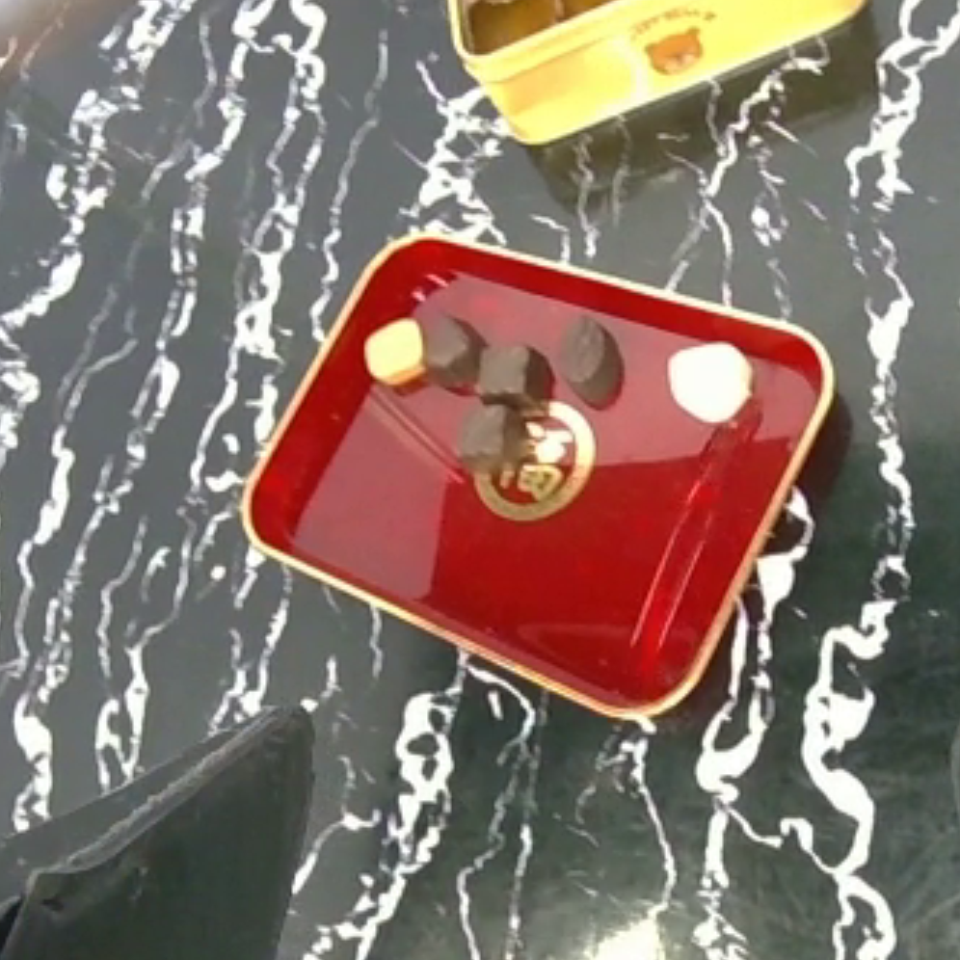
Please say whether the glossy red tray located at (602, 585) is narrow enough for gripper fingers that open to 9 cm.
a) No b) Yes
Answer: a) No
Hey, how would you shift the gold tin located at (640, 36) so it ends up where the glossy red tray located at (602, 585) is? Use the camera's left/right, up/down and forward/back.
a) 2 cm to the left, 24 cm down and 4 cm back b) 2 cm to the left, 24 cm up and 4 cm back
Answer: a) 2 cm to the left, 24 cm down and 4 cm back
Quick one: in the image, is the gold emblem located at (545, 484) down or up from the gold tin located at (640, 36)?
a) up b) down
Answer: b) down
